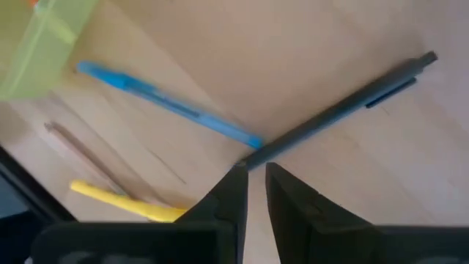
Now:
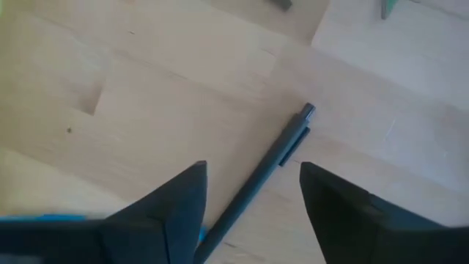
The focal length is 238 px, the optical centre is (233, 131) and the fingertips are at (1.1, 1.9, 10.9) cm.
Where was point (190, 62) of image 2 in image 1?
out of view
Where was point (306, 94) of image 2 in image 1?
[433, 43]
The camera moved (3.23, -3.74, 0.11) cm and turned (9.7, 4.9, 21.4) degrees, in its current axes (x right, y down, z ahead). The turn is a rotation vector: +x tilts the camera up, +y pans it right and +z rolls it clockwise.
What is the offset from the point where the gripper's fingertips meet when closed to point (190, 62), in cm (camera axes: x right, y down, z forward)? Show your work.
Same point in image 1: out of view, so can't triangulate
Depth ≈ 14.7 cm
Right of the camera = (x - centre x) * depth / focal length = (190 - 233) * 14.7 / 238 = -2.7 cm
Down from the camera = (y - centre y) * depth / focal length = (62 - 131) * 14.7 / 238 = -4.3 cm
Offset = (right, down, depth) - fingertips = (-2.7, -4.3, 14.7) - (1.1, 1.9, 10.9) = (-3.8, -6.2, 3.8) cm
Between the fingers? no
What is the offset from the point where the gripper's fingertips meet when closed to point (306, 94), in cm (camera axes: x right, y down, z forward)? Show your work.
Same point in image 1: (433, 43)
Lens distortion: small
Without the rotation = (433, 43) rotated by (-9.7, -4.9, -21.4) degrees = (357, 35)
Shift in y = 35 - 94 = -59 px
Pixels from centre = 35 - 131 = -96 px
Depth = (focal length * move down - pixels from centre * move ahead) / shift = (238 * (-3.74) - (-96) * 0.11) / (-59) = (-890.12 - (-10.56)) / (-59) = -879.56 / (-59) = 14.9 cm
Right of the camera = (x - centre x) * depth / focal length = (306 - 233) * 14.9 / 238 = 4.6 cm
Down from the camera = (y - centre y) * depth / focal length = (94 - 131) * 14.9 / 238 = -2.3 cm
Offset = (right, down, depth) - fingertips = (4.6, -2.3, 14.9) - (1.1, 1.9, 10.9) = (3.5, -4.2, 4.0) cm
Between the fingers? no
